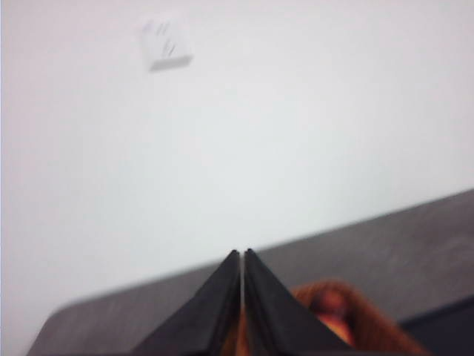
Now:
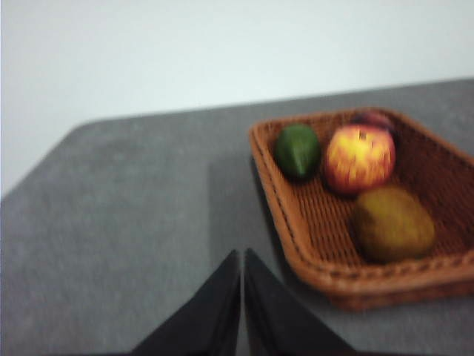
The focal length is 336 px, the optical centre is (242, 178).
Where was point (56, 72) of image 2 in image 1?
[33, 263]
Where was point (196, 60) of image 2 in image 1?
[166, 232]
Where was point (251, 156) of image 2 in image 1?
hidden
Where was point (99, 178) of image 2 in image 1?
out of view
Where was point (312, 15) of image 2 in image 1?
[262, 182]
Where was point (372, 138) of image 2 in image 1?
hidden
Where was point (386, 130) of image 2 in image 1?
[341, 315]
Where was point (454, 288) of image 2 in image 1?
out of view
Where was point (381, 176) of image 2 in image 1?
out of view
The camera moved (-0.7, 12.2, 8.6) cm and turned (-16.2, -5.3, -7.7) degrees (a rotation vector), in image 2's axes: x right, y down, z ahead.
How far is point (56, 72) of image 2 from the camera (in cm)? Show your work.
Same point in image 1: (33, 263)
Lens distortion: small
Corrected for the turn = (33, 263) rotated by (16.2, 5.3, 7.7) degrees = (75, 140)
Parallax in y = 140 - 72 = 68 px
Pixels from centre = 140 - 178 = -38 px
Depth = (focal length * move down - pixels from centre * move ahead) / parallax = (336 * 12.2 - (-38) * 8.6) / 68 = (4099.2 - (-326.8)) / 68 = 4426 / 68 = 65.1 cm
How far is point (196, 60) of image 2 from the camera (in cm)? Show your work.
Same point in image 1: (166, 232)
Lens distortion: small
Corrected for the turn = (166, 232) rotated by (16.2, 5.3, 7.7) degrees = (198, 128)
Parallax in y = 128 - 60 = 68 px
Pixels from centre = 128 - 178 = -50 px
Depth = (focal length * move down - pixels from centre * move ahead) / parallax = (336 * 12.2 - (-50) * 8.6) / 68 = (4099.2 - (-430)) / 68 = 4529.2 / 68 = 66.6 cm
